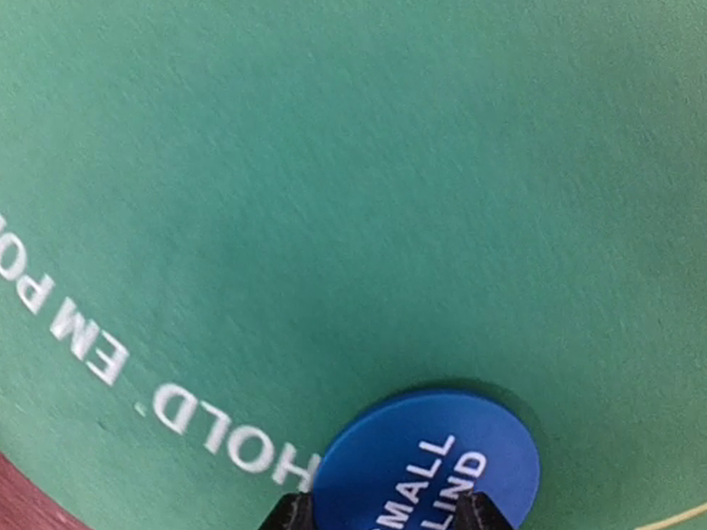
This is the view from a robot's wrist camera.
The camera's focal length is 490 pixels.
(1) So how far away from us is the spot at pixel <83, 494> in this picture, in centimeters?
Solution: 10.0
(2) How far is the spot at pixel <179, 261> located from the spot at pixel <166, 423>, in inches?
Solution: 1.4
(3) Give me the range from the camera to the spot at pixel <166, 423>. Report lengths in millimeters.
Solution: 97
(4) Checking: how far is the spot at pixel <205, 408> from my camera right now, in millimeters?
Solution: 96
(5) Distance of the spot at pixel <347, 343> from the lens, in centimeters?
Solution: 9.4
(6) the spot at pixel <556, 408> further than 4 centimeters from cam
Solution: Yes
